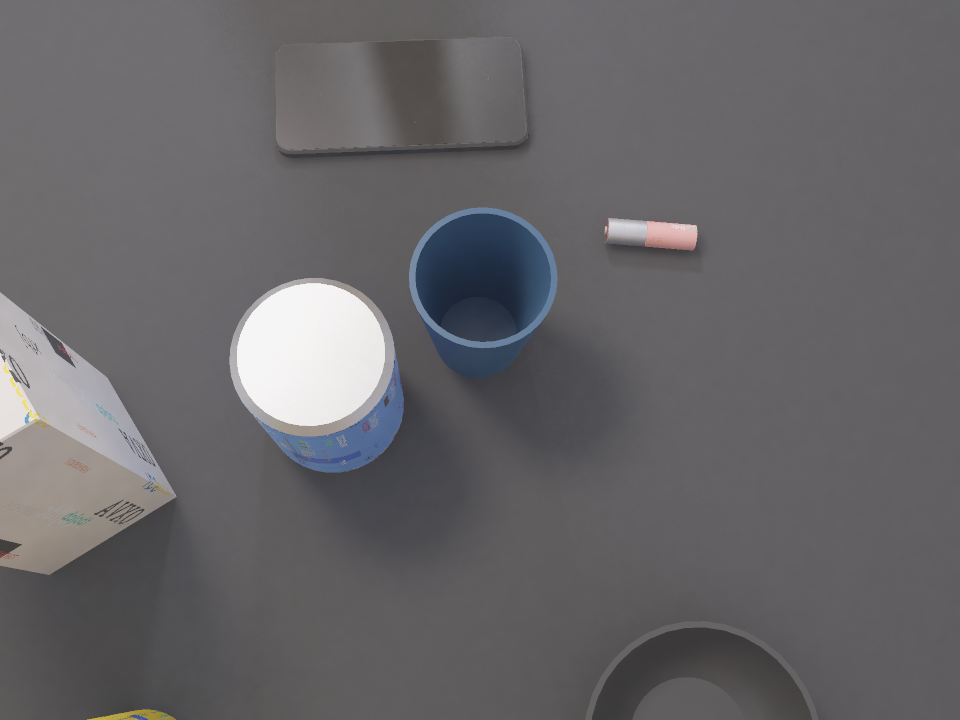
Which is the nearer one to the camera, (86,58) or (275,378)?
(275,378)

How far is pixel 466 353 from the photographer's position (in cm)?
52.4

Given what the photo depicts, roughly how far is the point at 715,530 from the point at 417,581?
160 millimetres

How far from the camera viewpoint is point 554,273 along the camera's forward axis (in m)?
0.513

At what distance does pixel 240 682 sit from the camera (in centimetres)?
55.7

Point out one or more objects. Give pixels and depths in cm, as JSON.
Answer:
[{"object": "can", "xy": [319, 373], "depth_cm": 48.7}, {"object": "battery", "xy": [650, 234], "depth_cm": 61.1}]

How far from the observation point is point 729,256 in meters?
0.624

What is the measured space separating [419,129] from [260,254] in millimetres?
116

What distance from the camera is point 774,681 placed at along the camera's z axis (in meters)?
0.543

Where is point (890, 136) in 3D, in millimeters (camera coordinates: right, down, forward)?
(242, -132, 646)

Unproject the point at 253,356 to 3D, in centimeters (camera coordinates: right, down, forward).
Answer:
(-10.1, -0.2, 48.8)

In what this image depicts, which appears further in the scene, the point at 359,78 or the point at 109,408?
the point at 359,78

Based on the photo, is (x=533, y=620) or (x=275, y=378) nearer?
(x=275, y=378)

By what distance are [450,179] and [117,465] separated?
0.841 ft

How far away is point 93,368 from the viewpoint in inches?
22.38

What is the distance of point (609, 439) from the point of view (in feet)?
1.951

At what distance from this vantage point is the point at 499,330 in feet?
1.984

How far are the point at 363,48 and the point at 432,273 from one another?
17.4cm
